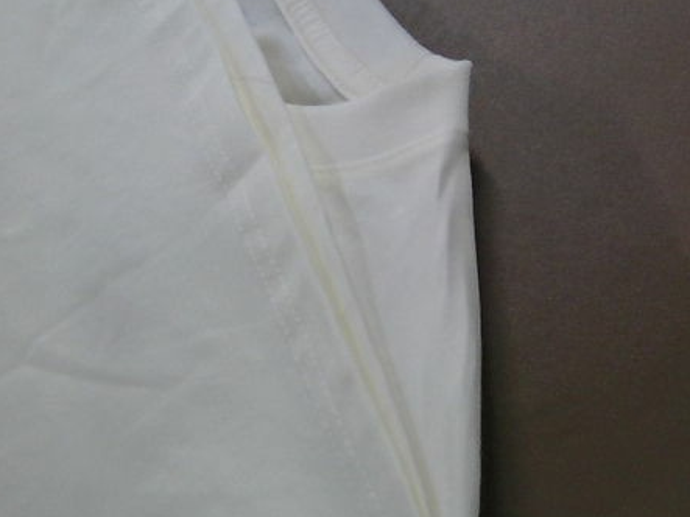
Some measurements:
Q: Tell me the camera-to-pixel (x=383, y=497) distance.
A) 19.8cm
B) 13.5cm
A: A
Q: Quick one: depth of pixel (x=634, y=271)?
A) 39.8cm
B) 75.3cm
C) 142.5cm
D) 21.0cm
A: D
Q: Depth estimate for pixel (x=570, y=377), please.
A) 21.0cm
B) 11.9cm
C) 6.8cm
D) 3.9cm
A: A
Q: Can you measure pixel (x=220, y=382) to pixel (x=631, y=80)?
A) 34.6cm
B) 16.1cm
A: B
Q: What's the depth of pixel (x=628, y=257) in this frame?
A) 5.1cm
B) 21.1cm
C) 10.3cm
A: B
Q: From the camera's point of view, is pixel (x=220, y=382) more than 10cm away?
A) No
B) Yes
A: B
